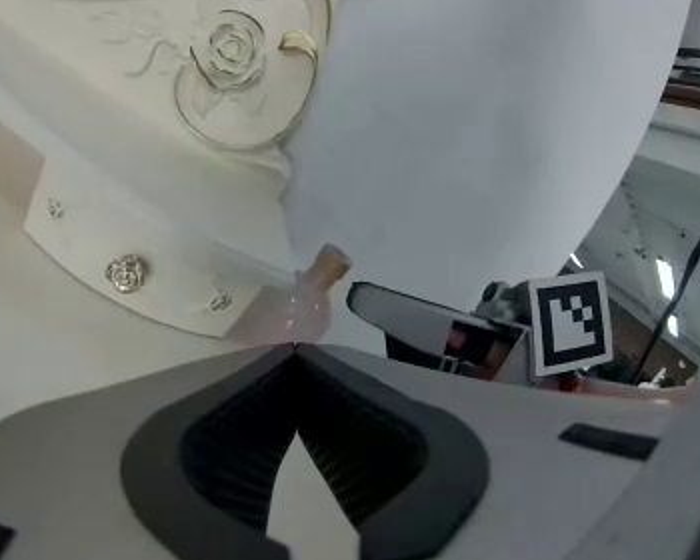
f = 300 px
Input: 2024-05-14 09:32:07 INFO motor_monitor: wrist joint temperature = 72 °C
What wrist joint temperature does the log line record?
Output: The log line records a wrist joint temperature of 72 °C.
Input: Say the depth of the surface at (x=79, y=77). I need it in cm. Answer in JSON.
Output: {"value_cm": 15.9}
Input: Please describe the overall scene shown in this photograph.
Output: The photograph shows a close view past dark and grey gripper parts towards pale furniture decorated with moulded roses and metallic rose-shaped ornaments. A small translucent pinkish object with a brown top is near the centre, and a device bearing a black-and-white marker is to the right. Part of a room with bright ceiling lights is visible at the right edge.
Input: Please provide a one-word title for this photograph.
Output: Gripper
Input: Guess how far the point near (x=307, y=297) is from the lens. I need it in cm. Answer in JSON.
Output: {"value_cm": 26.7}
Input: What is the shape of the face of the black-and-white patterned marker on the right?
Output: Roughly square
